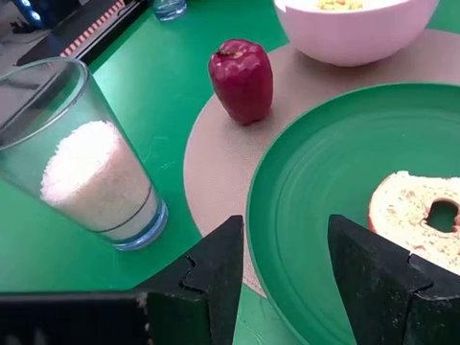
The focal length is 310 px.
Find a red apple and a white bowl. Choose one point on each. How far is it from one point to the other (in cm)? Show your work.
Red apple: at (239, 63), depth ≈ 28.7 cm
White bowl: at (352, 37), depth ≈ 29.9 cm
Difference in the image plane ≈ 11.2 cm
Depth difference = 29.9 − 28.7 = 1.2 cm
Total distance = √(difference in the image plane² + depth difference²) = √(11.2² + 1.2²) = 11.3 cm
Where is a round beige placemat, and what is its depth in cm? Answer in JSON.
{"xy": [448, 57], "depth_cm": 35.4}
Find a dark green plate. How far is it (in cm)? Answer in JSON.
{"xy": [432, 129], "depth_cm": 27.2}
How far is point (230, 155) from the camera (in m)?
0.324
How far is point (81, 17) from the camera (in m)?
2.913
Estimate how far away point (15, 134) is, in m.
0.212
